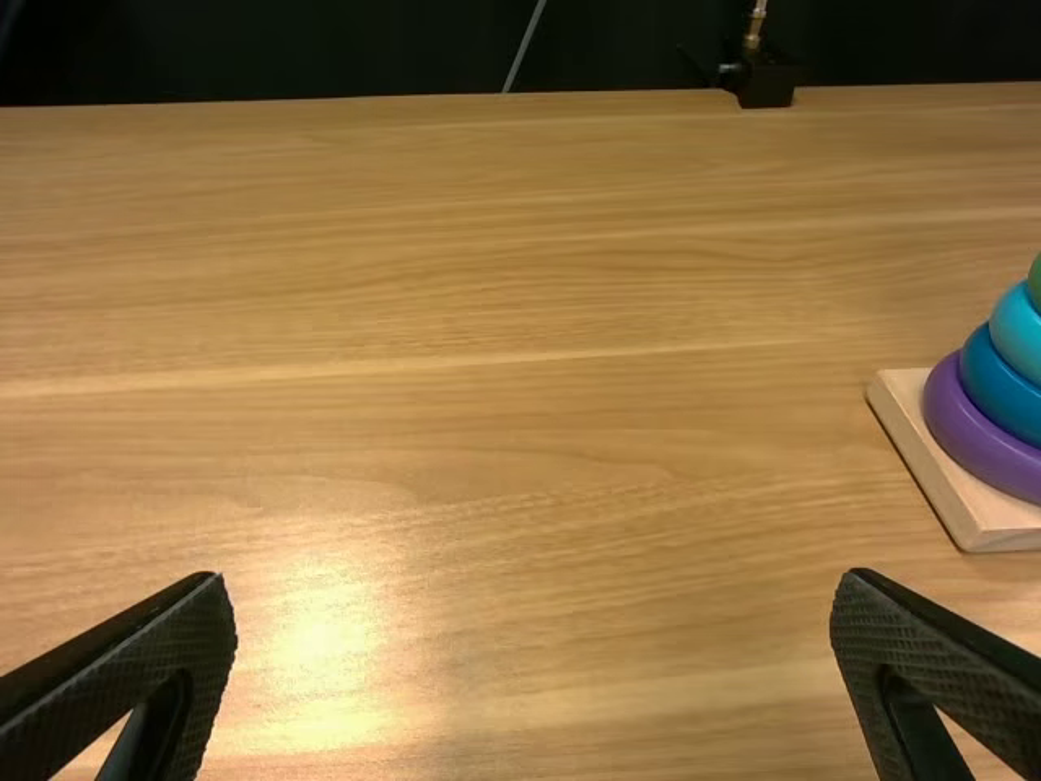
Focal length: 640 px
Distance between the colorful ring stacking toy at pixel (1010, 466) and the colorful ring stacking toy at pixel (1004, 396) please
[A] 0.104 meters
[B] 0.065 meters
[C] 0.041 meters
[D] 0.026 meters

D

